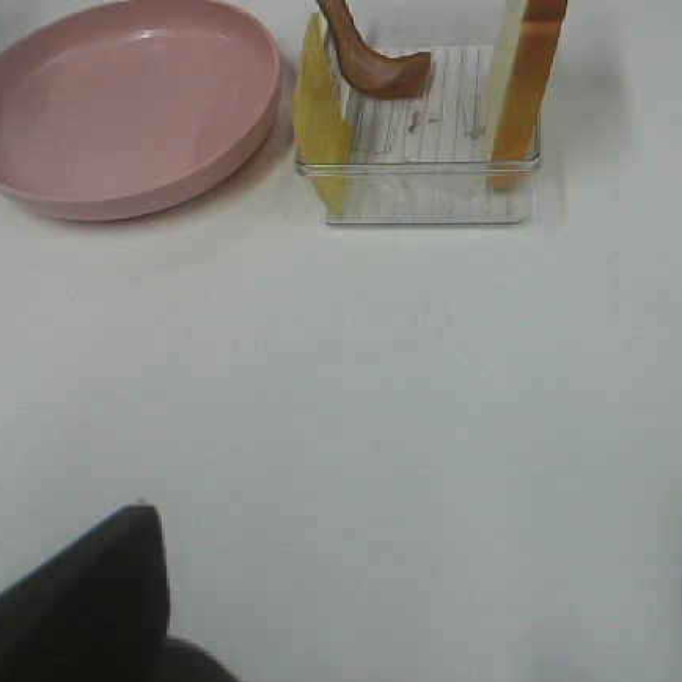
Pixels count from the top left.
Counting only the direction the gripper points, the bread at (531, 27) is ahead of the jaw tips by 30.1 cm.
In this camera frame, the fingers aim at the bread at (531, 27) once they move up.
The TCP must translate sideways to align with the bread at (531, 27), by 6.0 cm to the right.
